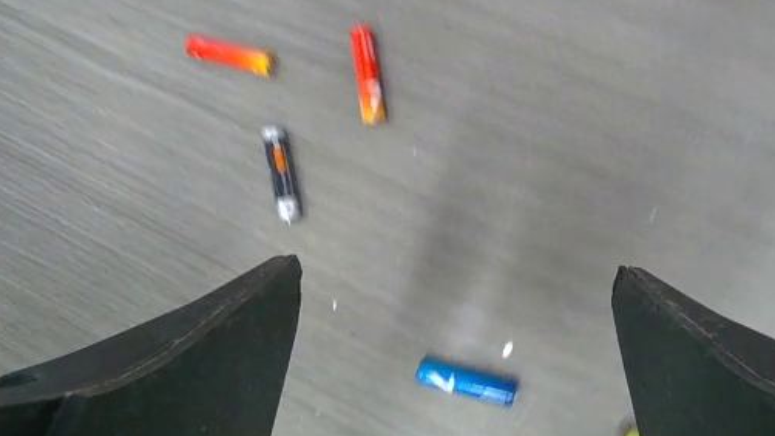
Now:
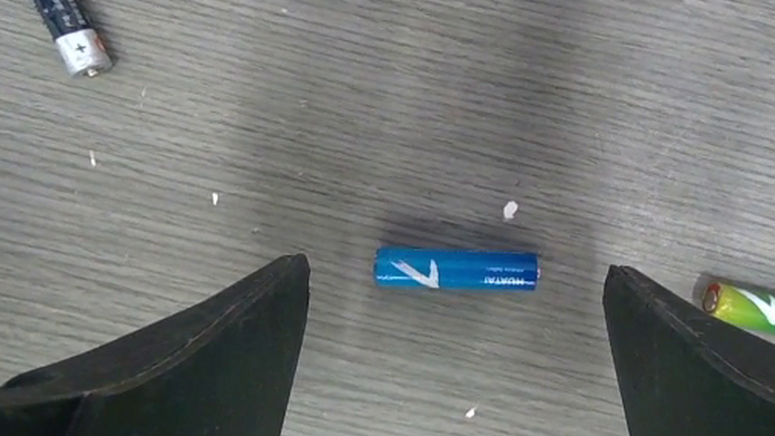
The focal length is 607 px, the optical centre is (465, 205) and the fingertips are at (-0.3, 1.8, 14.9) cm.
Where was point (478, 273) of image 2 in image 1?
[478, 389]
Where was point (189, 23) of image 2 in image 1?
[348, 206]
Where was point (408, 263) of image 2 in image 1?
[437, 371]
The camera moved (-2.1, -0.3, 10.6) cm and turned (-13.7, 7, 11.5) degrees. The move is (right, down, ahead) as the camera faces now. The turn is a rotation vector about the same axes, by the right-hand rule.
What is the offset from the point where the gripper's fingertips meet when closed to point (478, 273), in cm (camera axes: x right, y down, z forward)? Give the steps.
Same point in image 1: (478, 389)
Lens distortion: small
Corrected for the turn = (478, 389) rotated by (13.7, -7, -11.5) degrees = (426, 241)
Disparity in x = 426 - 478 = -52 px
Pixels from centre = 426 - 465 = -39 px
Depth = (focal length * move right - pixels from centre * move ahead) / disparity = (607 * (-2.1) - (-39) * 10.6) / (-52) = (-1274.7 - (-413.4)) / (-52) = -861.3 / (-52) = 16.6 cm
Right of the camera = (x - centre x) * depth / focal length = (478 - 465) * 16.6 / 607 = 0.4 cm
Down from the camera = (y - centre y) * depth / focal length = (273 - 205) * 16.6 / 607 = 1.9 cm
From the fingertips = (right, down, depth) - fingertips = (0.4, 1.9, 16.6) - (-0.3, 1.8, 14.9) = (0.7, 0.1, 1.7) cm
Between the fingers? maybe
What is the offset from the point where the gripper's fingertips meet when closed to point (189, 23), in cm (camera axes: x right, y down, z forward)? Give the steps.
Same point in image 1: (348, 206)
Lens distortion: small
Corrected for the turn = (348, 206) rotated by (13.7, -7, -11.5) degrees = (253, 89)
Disparity in y = 89 - 23 = 66 px
Pixels from centre = 89 - 205 = -116 px
Depth = (focal length * move down - pixels from centre * move ahead) / disparity = (607 * (-0.3) - (-116) * 10.6) / 66 = (-182.1 - (-1229.6)) / 66 = 1047.5 / 66 = 15.9 cm
Right of the camera = (x - centre x) * depth / focal length = (189 - 465) * 15.9 / 607 = -7.2 cm
Down from the camera = (y - centre y) * depth / focal length = (23 - 205) * 15.9 / 607 = -4.8 cm
From the fingertips = (right, down, depth) - fingertips = (-7.2, -4.8, 15.9) - (-0.3, 1.8, 14.9) = (-6.9, -6.6, 1.0) cm
Between the fingers? no
